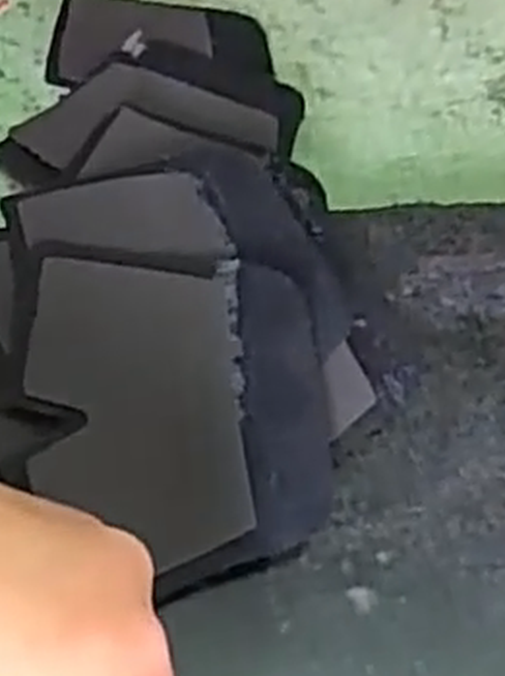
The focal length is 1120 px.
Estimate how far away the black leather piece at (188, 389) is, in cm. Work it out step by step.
Edge pixels: (167, 273), (167, 599)
True span: about 8.5 cm
Apparent span = 599 - 273 = 326 px
Distance from the camera = focal length * true span / apparent span = 1120 * 8.5 / 326 = 29.2 cm
